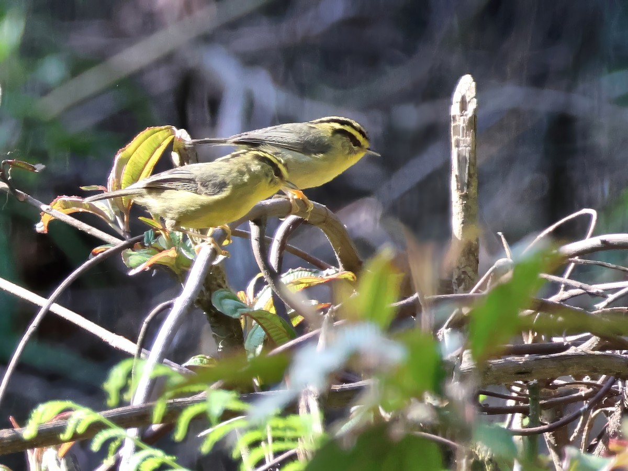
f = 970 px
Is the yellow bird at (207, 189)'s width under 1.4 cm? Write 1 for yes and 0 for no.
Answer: 0
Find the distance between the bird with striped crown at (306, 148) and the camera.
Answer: 62.0 cm
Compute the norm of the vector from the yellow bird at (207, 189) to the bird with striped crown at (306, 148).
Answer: 14.0 cm
